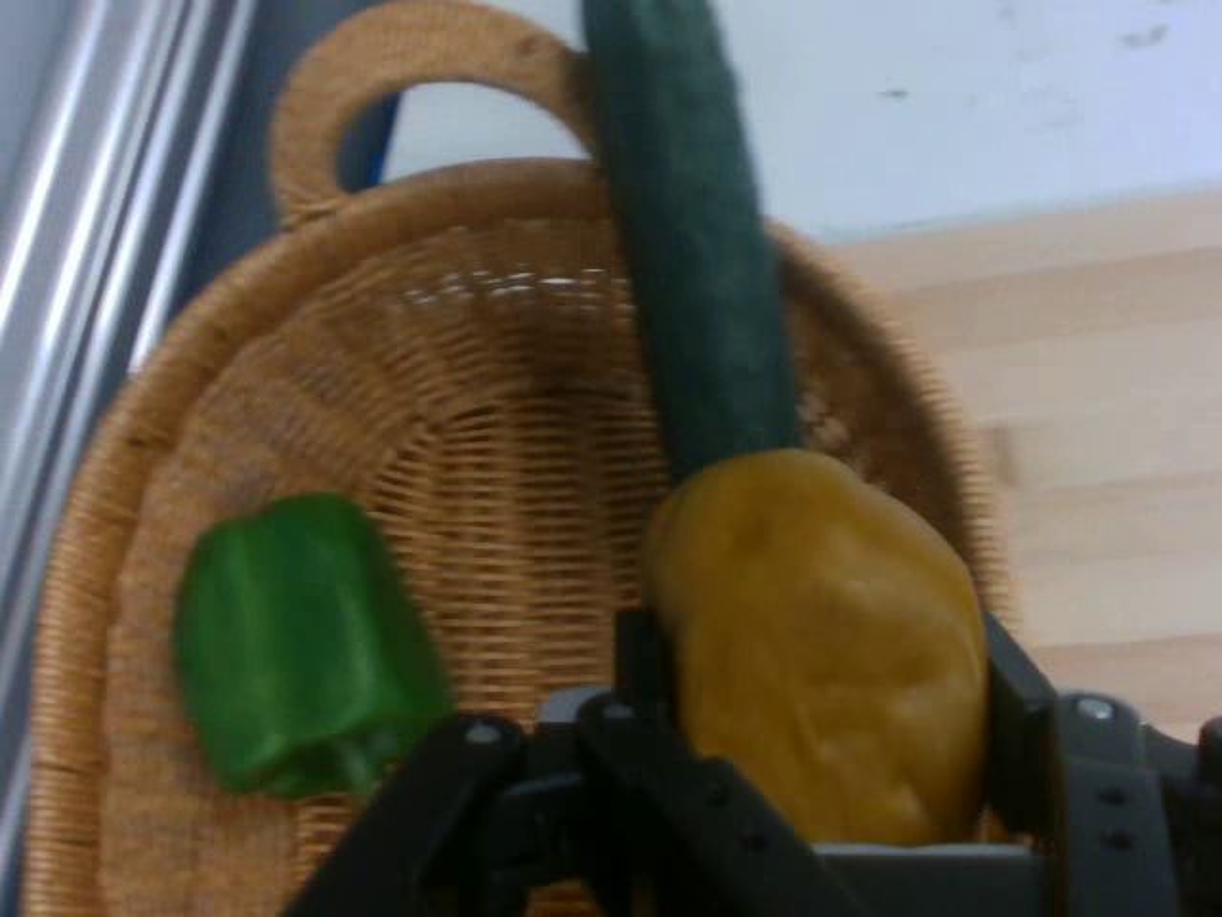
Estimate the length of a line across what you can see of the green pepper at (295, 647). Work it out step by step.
Physical size ≈ 8.4 cm
Edge pixels: (241, 519), (358, 792)
Size in pixels = √((358 - 241)² + (792 - 519)²) = 297 px
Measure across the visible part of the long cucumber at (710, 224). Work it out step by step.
Physical size ≈ 3.4 cm
Edge pixels: (623, 243), (761, 213)
Size in pixels = √((761 - 623)² + (243 - 213)²) = 141 px
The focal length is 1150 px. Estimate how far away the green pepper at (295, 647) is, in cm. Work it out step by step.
Depth = focal length · physical size / size in pixels = 1150 · 8.4 / 297 = 32.5 cm
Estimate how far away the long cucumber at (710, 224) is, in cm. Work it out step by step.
Depth = focal length · physical size / size in pixels = 1150 · 3.4 / 141 = 27.7 cm
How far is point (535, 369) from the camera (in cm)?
37.9
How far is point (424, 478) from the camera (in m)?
0.381
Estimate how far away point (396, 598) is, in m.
0.337
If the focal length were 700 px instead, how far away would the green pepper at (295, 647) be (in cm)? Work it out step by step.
Depth = focal length · physical size / size in pixels = 700 · 8.4 / 297 = 19.8 cm
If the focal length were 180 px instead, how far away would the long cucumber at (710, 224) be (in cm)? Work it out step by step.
Depth = focal length · physical size / size in pixels = 180 · 3.4 / 141 = 4.3 cm
